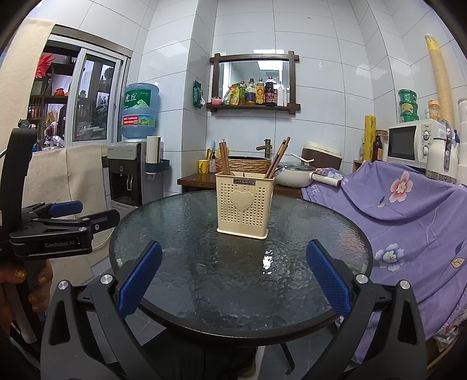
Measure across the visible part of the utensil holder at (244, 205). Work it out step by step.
Actual size ≈ 13.2 cm
Edge pixels: (217, 201), (270, 207)
Size in pixels = √((270 - 217)² + (207 - 201)²) = 53 px
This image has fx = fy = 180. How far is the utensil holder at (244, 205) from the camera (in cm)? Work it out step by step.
Distance from the camera = focal length · actual size / size in pixels = 180 · 13.2 / 53 = 44.8 cm
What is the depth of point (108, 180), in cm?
107.5
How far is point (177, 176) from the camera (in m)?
1.233
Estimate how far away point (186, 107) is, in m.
1.153
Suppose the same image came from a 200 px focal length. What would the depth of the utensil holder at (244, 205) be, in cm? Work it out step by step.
Distance from the camera = focal length · actual size / size in pixels = 200 · 13.2 / 53 = 49.8 cm
